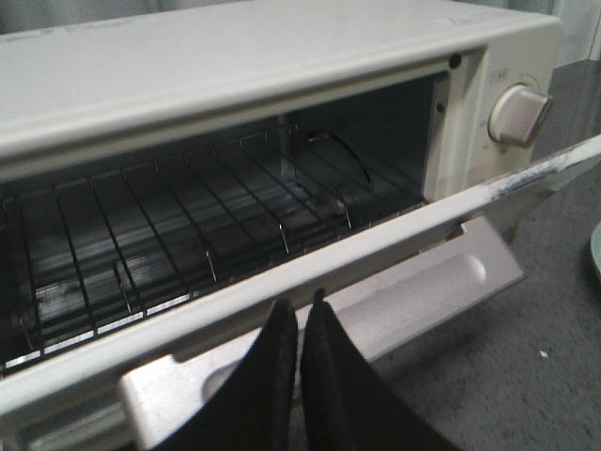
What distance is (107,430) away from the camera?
18.3cm

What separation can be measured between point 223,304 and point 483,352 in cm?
20.7

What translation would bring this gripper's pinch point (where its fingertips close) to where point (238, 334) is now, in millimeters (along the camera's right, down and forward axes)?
(-21, 11, 43)

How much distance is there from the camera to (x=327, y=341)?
9.2 centimetres

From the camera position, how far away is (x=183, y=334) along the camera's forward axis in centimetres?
14.4

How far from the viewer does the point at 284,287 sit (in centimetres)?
15.5

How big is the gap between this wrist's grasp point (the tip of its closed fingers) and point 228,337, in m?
0.05

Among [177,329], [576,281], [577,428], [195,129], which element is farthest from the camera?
[576,281]

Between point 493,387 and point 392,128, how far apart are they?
0.18 m

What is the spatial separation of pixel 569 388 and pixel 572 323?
0.05 meters

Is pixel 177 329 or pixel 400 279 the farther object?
pixel 400 279

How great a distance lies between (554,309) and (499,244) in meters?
0.16

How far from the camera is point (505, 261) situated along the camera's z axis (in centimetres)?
19.0

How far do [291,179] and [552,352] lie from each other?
0.906 ft

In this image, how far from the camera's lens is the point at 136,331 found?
141mm

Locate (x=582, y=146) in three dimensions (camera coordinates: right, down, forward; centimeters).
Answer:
(13.1, -2.8, 21.8)

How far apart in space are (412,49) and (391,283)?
120 millimetres

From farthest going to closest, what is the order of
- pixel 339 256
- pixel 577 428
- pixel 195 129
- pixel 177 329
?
pixel 577 428
pixel 195 129
pixel 339 256
pixel 177 329

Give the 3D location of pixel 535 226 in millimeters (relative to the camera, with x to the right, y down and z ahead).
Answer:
(197, 17, 392)

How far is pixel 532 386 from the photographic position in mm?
271

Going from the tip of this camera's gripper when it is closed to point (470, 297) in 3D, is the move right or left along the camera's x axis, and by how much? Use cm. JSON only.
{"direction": "right", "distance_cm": 6.6}

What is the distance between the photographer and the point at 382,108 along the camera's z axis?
1.106 ft

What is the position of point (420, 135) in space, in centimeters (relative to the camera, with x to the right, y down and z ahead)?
(8.0, -4.7, 31.0)

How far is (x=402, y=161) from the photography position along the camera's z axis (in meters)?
0.34

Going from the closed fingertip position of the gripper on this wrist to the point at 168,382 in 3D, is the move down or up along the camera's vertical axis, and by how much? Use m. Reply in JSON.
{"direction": "down", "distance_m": 0.021}

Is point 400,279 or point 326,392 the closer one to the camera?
point 326,392

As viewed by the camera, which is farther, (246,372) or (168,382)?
(168,382)
